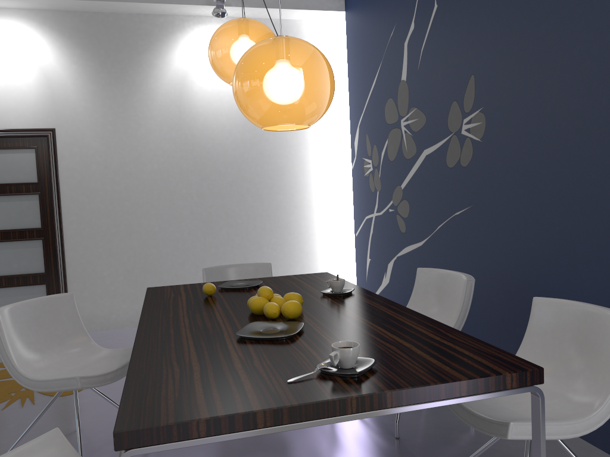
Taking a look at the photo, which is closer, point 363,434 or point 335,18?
point 363,434

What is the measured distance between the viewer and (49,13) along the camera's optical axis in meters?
5.14

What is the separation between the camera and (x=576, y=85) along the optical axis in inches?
100

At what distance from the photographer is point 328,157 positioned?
5921 mm

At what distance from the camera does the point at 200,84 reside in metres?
5.53

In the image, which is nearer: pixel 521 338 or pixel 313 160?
pixel 521 338

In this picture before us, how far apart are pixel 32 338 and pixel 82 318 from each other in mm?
2762

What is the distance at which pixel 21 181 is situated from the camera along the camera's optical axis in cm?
518

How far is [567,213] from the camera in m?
2.65

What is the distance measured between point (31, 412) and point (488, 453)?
2725 mm

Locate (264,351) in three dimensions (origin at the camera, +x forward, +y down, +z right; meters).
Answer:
(1.73, 0.40, -0.13)

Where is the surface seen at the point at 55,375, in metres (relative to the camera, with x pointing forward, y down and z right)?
(2.58, 0.72, -1.22)

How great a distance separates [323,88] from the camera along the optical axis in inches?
68.4

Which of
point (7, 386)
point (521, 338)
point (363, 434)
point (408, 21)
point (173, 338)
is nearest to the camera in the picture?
point (173, 338)

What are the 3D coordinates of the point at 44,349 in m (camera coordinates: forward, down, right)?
(2.77, 0.63, -1.36)

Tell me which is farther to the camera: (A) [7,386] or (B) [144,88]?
(B) [144,88]

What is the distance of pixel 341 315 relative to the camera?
7.18ft

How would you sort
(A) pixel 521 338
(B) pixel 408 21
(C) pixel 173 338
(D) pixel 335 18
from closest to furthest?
1. (C) pixel 173 338
2. (A) pixel 521 338
3. (B) pixel 408 21
4. (D) pixel 335 18

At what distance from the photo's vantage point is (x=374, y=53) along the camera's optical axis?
4889 mm

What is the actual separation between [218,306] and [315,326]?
64 cm

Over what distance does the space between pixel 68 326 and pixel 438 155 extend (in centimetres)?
270

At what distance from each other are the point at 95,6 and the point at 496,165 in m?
4.11

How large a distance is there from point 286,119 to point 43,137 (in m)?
4.30
